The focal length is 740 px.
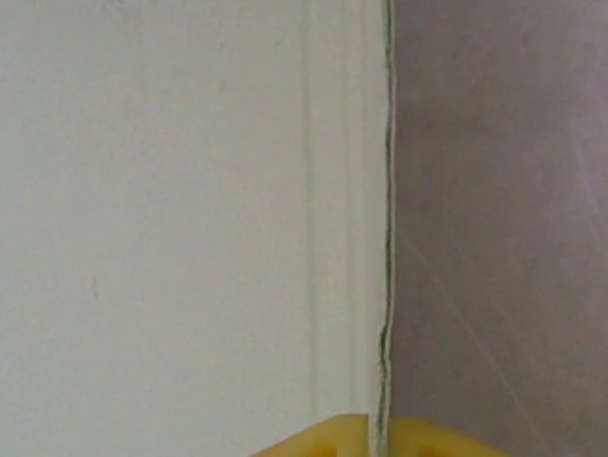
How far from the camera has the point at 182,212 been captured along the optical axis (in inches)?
4.82

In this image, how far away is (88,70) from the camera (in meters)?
0.127

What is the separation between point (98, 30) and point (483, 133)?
6.8cm

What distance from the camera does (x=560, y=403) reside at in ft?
0.318

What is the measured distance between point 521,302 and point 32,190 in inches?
3.57

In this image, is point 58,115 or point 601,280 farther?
point 58,115

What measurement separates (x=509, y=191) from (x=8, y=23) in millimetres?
95

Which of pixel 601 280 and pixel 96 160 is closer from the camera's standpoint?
pixel 601 280

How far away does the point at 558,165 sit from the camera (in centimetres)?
9.0

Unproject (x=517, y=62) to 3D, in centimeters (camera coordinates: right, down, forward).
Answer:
(2.7, -2.1, 9.0)

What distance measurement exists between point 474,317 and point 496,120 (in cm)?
2.7

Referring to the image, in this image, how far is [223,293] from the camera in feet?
0.400

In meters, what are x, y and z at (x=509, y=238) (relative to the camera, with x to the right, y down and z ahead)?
(0.027, 0.001, 0.096)

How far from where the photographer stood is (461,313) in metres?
0.102

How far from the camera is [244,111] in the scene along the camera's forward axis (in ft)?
0.370

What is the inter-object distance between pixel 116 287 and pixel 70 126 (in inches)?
1.16

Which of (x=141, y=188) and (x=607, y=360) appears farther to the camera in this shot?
(x=141, y=188)

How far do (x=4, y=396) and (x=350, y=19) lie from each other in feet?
0.348

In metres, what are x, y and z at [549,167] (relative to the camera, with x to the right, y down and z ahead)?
(0.031, -0.008, 0.091)

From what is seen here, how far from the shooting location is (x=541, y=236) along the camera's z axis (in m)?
0.094

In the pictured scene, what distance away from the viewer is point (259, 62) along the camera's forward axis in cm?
11.0
